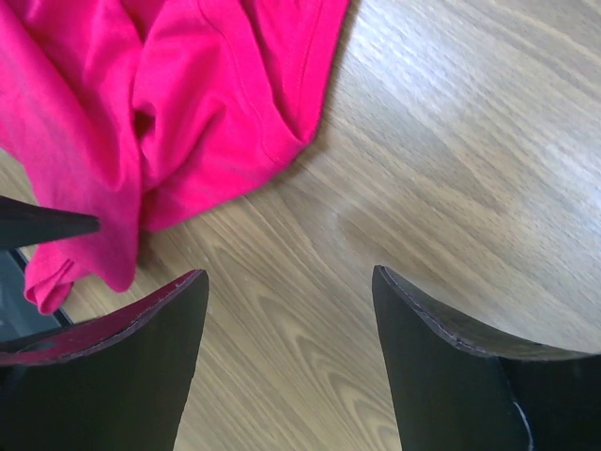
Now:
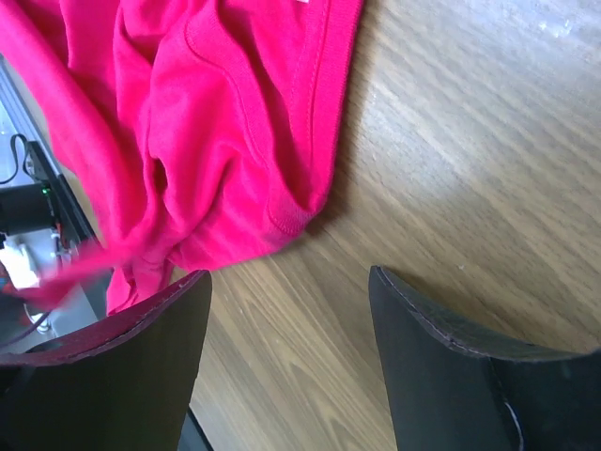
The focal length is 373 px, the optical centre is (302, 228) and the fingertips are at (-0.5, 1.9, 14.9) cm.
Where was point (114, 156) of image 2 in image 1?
[79, 110]
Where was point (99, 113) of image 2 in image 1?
[56, 69]
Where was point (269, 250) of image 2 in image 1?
[254, 185]
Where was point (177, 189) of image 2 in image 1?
[165, 134]
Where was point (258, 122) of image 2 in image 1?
[254, 77]
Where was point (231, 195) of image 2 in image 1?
[214, 143]
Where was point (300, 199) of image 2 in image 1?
[295, 133]
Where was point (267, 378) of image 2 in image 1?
[230, 320]
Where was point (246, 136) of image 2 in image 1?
[237, 91]
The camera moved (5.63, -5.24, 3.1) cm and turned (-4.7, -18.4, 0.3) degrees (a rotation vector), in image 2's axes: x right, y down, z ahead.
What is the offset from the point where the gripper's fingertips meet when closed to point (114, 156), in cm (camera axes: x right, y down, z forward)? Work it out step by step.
In image 1: (79, 110)
Lens distortion: small
Without the rotation = (79, 110) rotated by (4.7, 18.4, -0.3) degrees = (215, 93)
Disparity in x = 215 - 114 = 101 px
Pixels from centre = 215 - 302 = -87 px
Depth = (focal length * move right - pixels from centre * move ahead) / disparity = (373 * 5.63 - (-87) * 3.1) / 101 = (2099.99 - (-269.7)) / 101 = 2369.69 / 101 = 23.5 cm
Right of the camera: about -12.0 cm
Down from the camera: about -4.6 cm
Offset = (right, down, depth) - fingertips = (-12.0, -4.6, 23.5) - (-0.5, 1.9, 14.9) = (-11.5, -6.5, 8.6) cm
Is that point where the fingertips would close? no
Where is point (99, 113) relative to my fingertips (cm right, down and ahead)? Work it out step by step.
In image 1: (56, 69)
Lens distortion: small
Without the rotation = (56, 69) rotated by (4.7, 18.4, -0.3) degrees = (196, 58)
Disparity in x = 196 - 99 = 97 px
Pixels from centre = 196 - 302 = -106 px
Depth = (focal length * move right - pixels from centre * move ahead) / disparity = (373 * 5.63 - (-106) * 3.1) / 97 = (2099.99 - (-328.6)) / 97 = 2428.59 / 97 = 25.0 cm
Right of the camera: about -13.8 cm
Down from the camera: about -7.8 cm
Offset = (right, down, depth) - fingertips = (-13.8, -7.8, 25.0) - (-0.5, 1.9, 14.9) = (-13.3, -9.7, 10.1) cm
Is that point where the fingertips would close? no
